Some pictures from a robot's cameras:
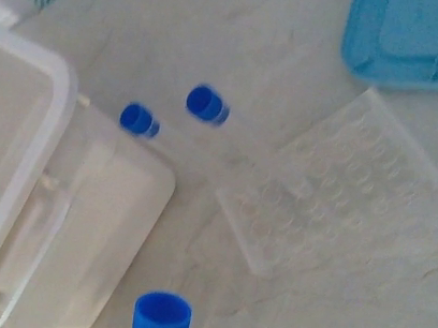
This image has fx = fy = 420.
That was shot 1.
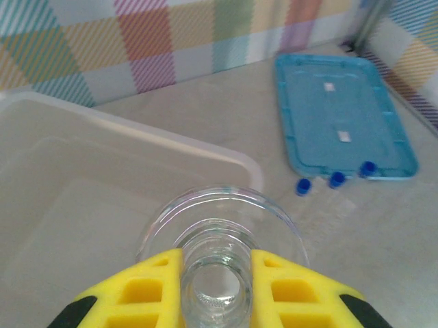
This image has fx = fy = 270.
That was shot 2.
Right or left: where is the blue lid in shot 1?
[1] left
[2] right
2
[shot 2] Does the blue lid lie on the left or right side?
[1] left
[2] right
2
